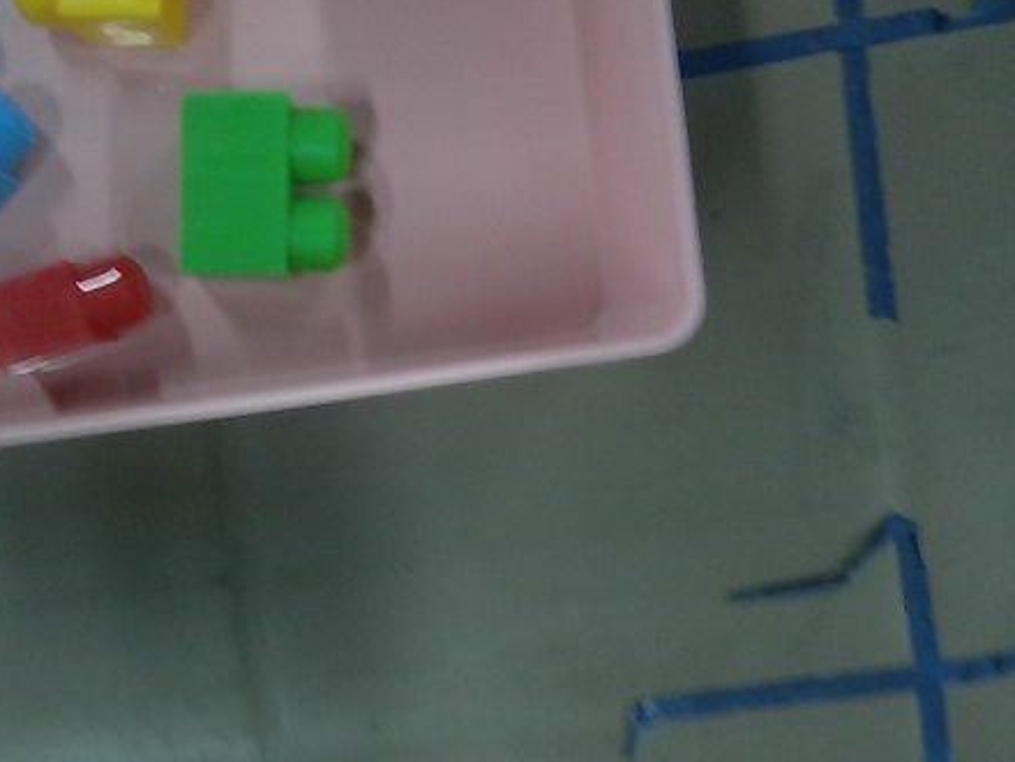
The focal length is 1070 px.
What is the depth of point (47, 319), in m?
0.38
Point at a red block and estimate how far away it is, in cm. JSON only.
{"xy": [63, 308], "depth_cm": 38.2}
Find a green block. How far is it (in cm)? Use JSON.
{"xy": [252, 146], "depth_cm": 36.9}
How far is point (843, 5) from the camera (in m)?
0.38
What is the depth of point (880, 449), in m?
0.39
